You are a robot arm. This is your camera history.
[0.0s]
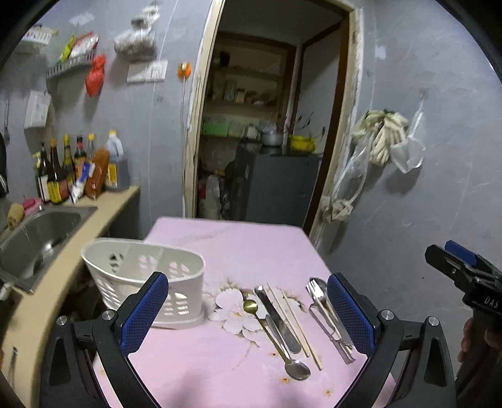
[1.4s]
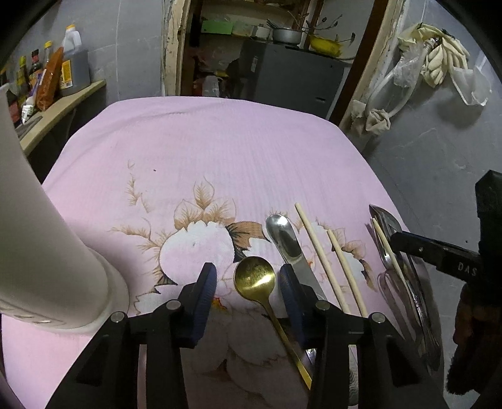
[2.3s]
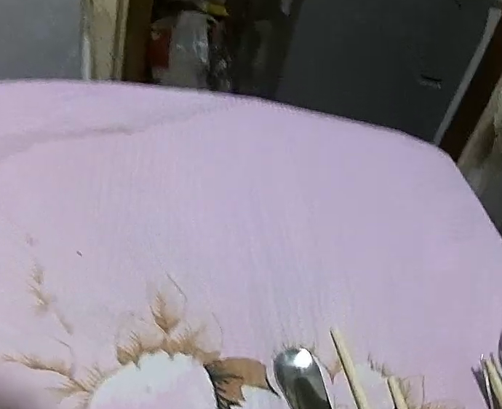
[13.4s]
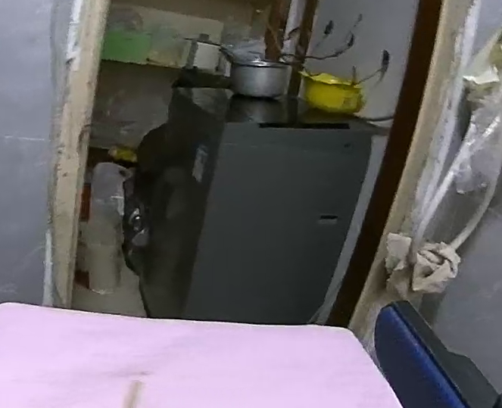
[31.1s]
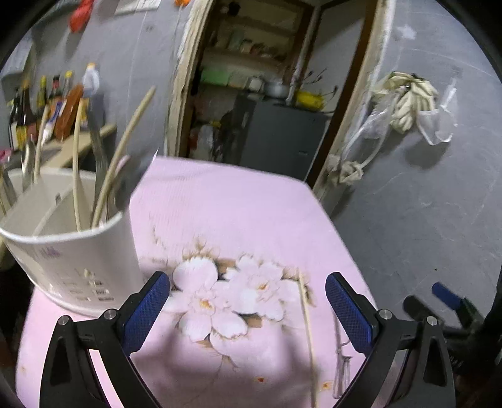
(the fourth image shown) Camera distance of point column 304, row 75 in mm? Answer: That's 1426 mm.
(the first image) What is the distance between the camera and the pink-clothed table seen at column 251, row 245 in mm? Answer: 511 mm or so.
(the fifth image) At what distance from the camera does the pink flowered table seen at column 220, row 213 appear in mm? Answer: Its depth is about 303 mm.
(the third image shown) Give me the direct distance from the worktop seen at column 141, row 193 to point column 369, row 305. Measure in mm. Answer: Roughly 145 mm in a straight line.
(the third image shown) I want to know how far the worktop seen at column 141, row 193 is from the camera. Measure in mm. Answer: It's roughly 261 mm from the lens.
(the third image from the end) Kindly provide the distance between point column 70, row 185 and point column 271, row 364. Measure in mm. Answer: Close to 156 mm.
